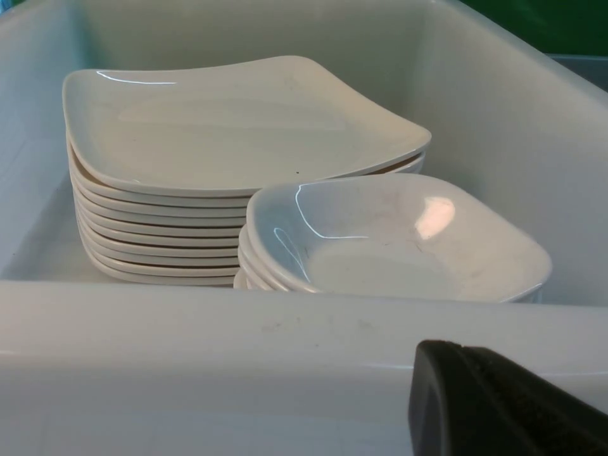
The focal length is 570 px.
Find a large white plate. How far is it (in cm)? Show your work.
Position in the image: (227, 130)
Edge pixels: (71, 139), (399, 117)
Size in the image = sqrt((399 - 71)^2 + (139 - 117)^2) = 329 px
Actual size: about 24.6 cm
Distance from the camera = focal length * actual size / size in the image = 570 * 24.6 / 329 = 42.6 cm
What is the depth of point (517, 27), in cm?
59.9
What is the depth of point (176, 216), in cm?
34.5
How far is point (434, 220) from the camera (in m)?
0.301
